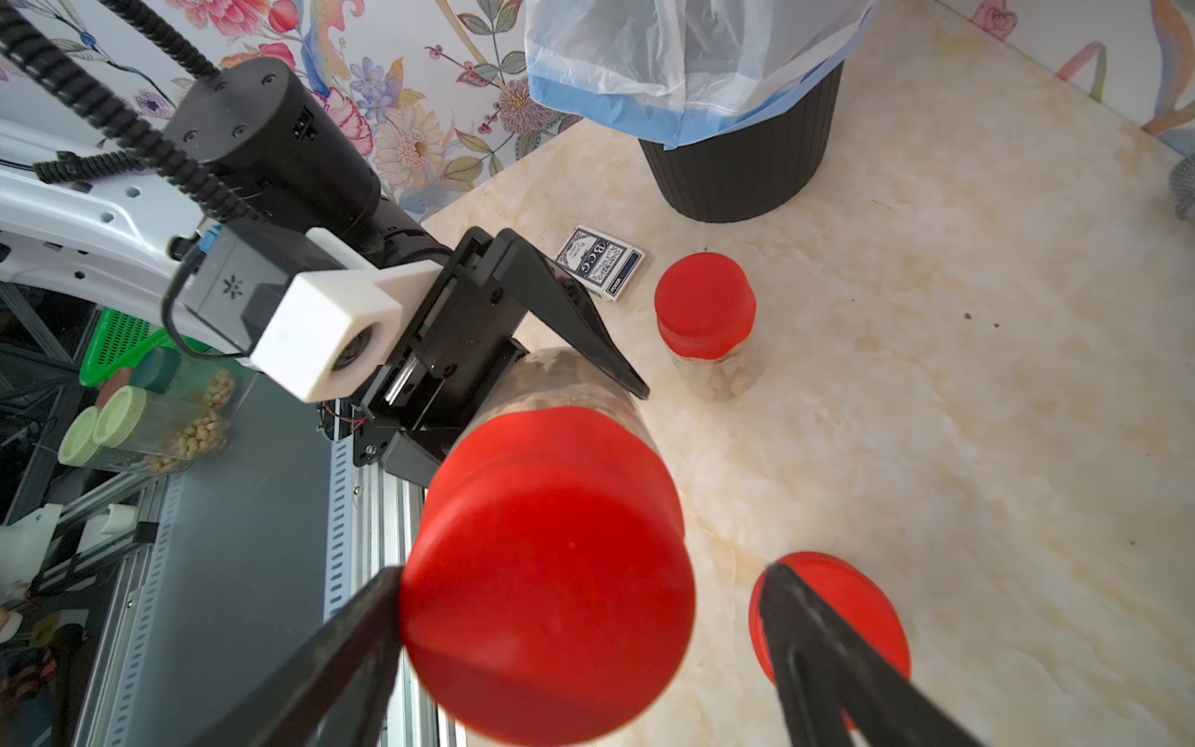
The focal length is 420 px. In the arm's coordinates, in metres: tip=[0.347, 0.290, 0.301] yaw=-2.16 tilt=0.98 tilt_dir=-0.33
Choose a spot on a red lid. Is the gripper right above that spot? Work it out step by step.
Red lid: at (703, 291)
Going straight down, the gripper lands at: (586, 596)
Offset right in the picture: about 0.028 m
Offset up in the picture: about 0.175 m
Picture right, in the arm's axes = (cos(yaw), sin(yaw)) = (cos(-2.16), sin(-2.16)) = (-0.556, -0.831)
Picture up, in the arm's axes = (-sin(yaw), cos(yaw)) = (0.831, -0.556)
Move = offset right * picture right + offset up * picture up = 0.028 * (-0.556, -0.831) + 0.175 * (0.831, -0.556) = (0.130, -0.121) m
Goal = tip + move = (0.347, 0.290) + (0.130, -0.121) = (0.477, 0.169) m
Distance to move = sqrt(0.130^2 + (-0.121)^2) = 0.178 m
Lined up (within 0.02 m)? 0.178 >= 0.02, so no
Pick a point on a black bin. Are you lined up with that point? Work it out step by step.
Black bin: at (736, 175)
Going straight down, the gripper lands at: (586, 596)
Offset right in the picture: about 0.070 m
Offset up in the picture: about 0.323 m
Picture right, in the arm's axes = (cos(yaw), sin(yaw)) = (cos(-2.16), sin(-2.16)) = (-0.556, -0.831)
Picture up, in the arm's axes = (-sin(yaw), cos(yaw)) = (0.831, -0.556)
Move = offset right * picture right + offset up * picture up = 0.070 * (-0.556, -0.831) + 0.323 * (0.831, -0.556) = (0.229, -0.238) m
Goal = tip + move = (0.347, 0.290) + (0.229, -0.238) = (0.576, 0.052) m
Distance to move = sqrt(0.229^2 + (-0.238)^2) = 0.330 m
Lined up (within 0.02 m)? 0.330 >= 0.02, so no
